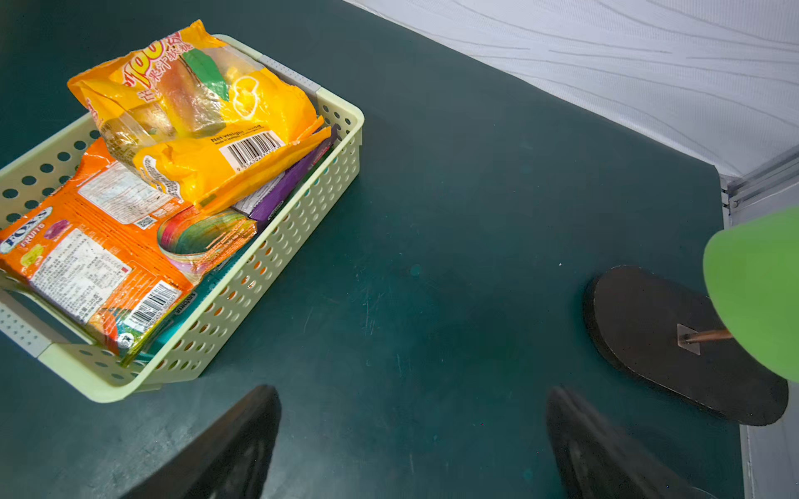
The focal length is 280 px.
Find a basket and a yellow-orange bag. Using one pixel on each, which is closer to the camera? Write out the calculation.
Basket: pixel (90, 368), depth: about 18.8 cm
Yellow-orange bag: pixel (198, 118), depth: about 24.0 cm
Comparison: 18.8 < 24.0
Closer: basket
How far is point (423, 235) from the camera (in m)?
0.351
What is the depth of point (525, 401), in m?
0.289
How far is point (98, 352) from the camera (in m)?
0.213
